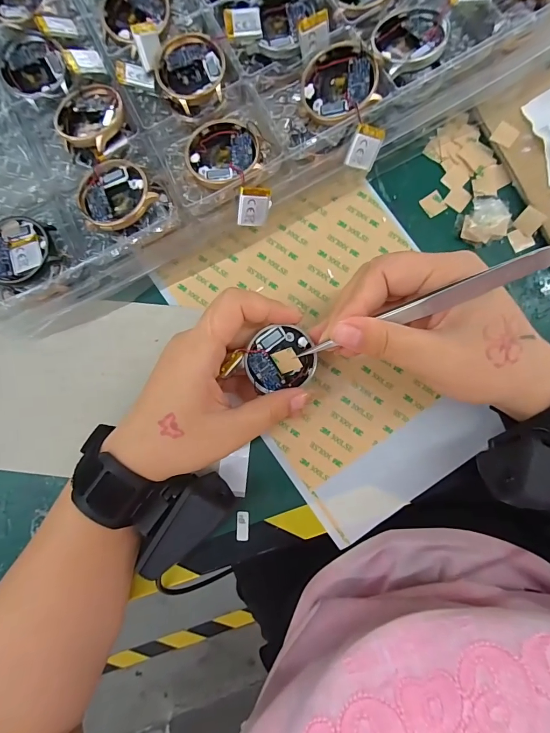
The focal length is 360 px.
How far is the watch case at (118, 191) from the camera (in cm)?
22.5
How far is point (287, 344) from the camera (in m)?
0.215
